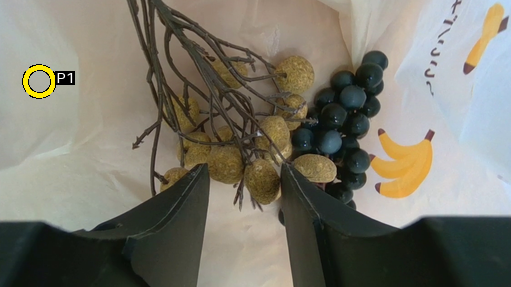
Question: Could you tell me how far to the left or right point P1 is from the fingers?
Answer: Left by 104 millimetres

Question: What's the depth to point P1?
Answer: 148 millimetres

